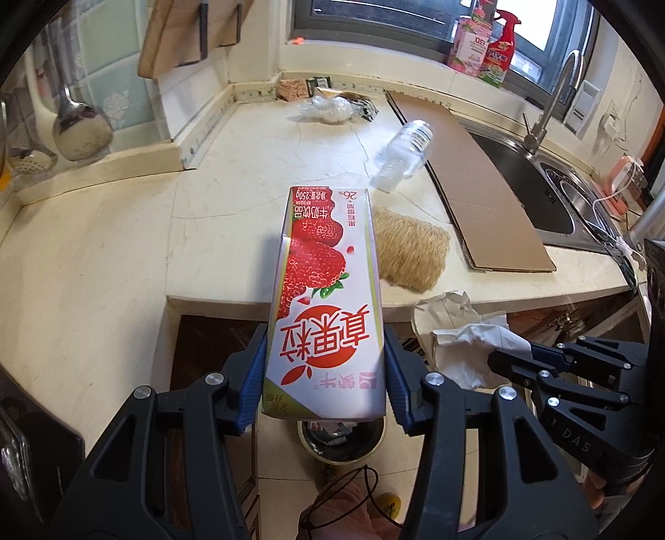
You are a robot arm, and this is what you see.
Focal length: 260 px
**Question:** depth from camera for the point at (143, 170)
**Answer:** Relative to the camera, the point at (143, 170) sits at a depth of 27.4 cm.

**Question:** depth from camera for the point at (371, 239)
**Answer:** Relative to the camera, the point at (371, 239) sits at a depth of 14.1 cm.

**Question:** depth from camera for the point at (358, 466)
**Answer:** Relative to the camera, the point at (358, 466) sits at a depth of 69.6 cm.

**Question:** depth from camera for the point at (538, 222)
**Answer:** Relative to the camera, the point at (538, 222) sits at a depth of 35.4 cm.

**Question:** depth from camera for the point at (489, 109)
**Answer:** Relative to the camera, the point at (489, 109) sits at a depth of 54.7 cm.

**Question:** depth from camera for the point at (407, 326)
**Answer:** Relative to the camera, the point at (407, 326) sits at a depth of 22.8 cm.

